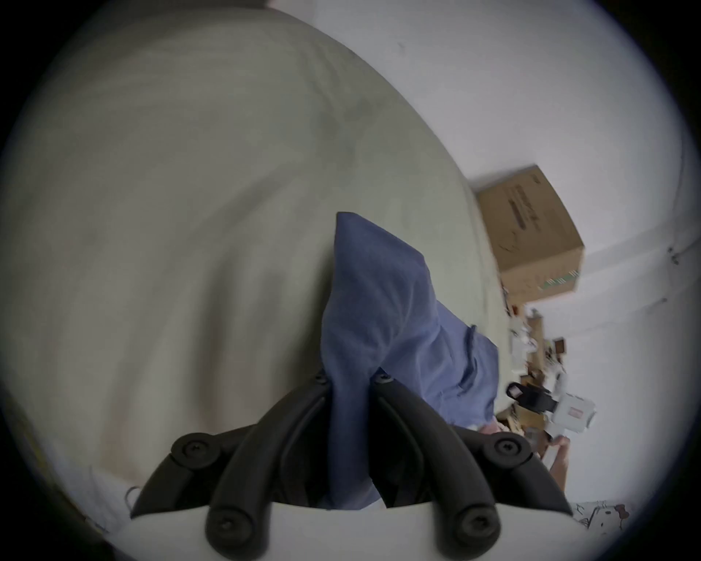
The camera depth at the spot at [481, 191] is 1.069 m.
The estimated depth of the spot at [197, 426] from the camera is 0.068 m.
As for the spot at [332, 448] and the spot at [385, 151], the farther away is the spot at [385, 151].
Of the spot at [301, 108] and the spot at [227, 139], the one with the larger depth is the spot at [301, 108].
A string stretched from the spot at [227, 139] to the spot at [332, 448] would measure 0.210 m.
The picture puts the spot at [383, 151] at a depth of 0.290 m.
